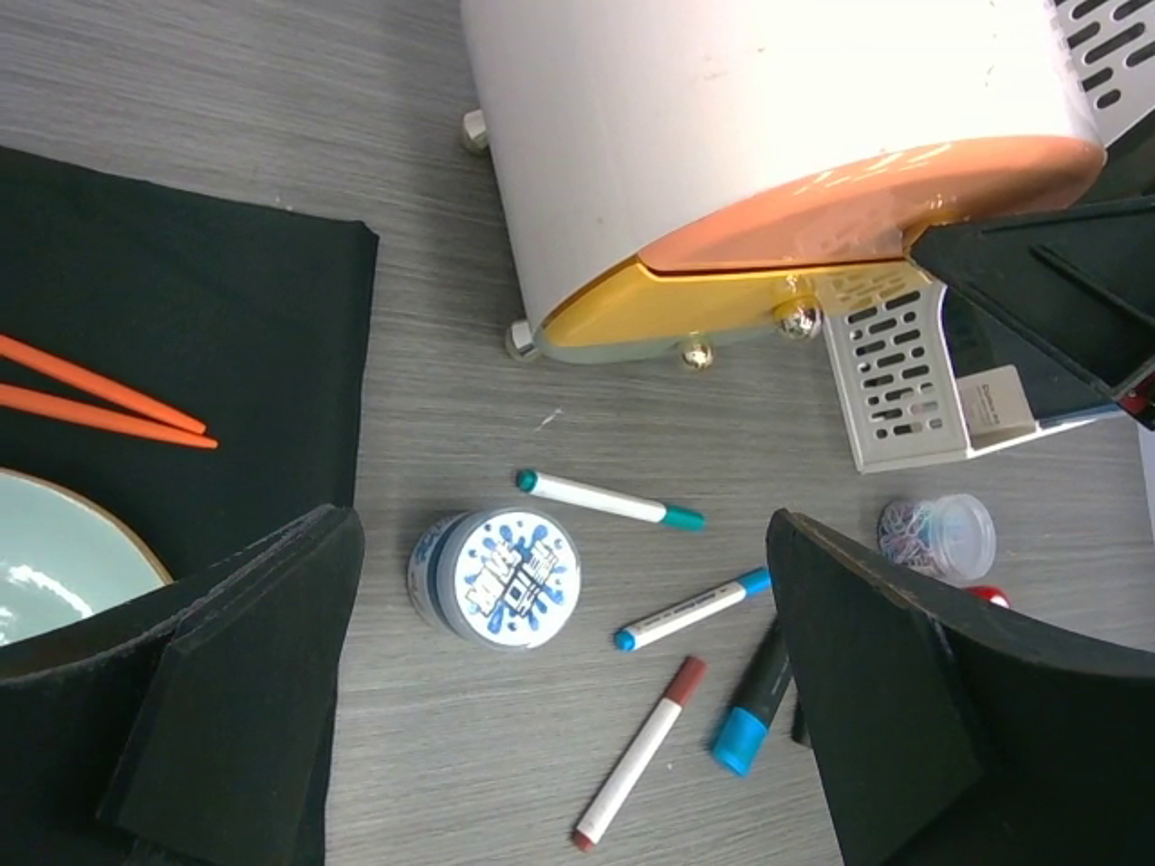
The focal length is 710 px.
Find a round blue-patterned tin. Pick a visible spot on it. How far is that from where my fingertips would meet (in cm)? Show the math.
Where the fingertips would meet: at (563, 523), depth: about 14.9 cm
Round blue-patterned tin: at (495, 576), depth: about 30.8 cm
Forward = object depth - fingertip depth = 30.8 - 14.9 = 15.9 cm
Right of the fingertips: about -3.3 cm
Down from the fingertips: about 4.2 cm
Total distance = sqrt(forward^2 + right^2 + down^2) = sqrt(15.9^2 + (-3.3)^2 + 4.2^2) = 16.8 cm
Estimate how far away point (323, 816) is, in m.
0.320
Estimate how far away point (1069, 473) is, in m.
0.654
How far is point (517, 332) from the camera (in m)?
0.391
